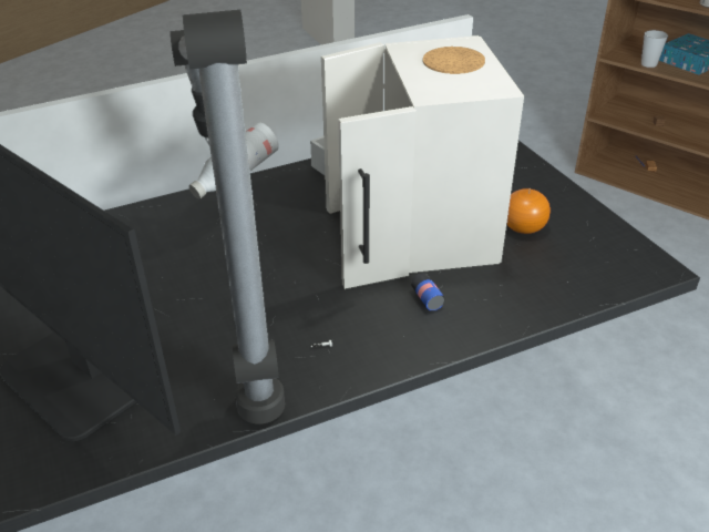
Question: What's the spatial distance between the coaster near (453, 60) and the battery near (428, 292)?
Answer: 0.38 meters

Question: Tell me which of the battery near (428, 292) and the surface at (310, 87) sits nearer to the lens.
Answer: the battery near (428, 292)

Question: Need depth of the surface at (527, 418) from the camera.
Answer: 2.19 meters

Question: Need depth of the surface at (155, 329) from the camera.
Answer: 0.87 meters

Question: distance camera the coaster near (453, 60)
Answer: 1.27 meters

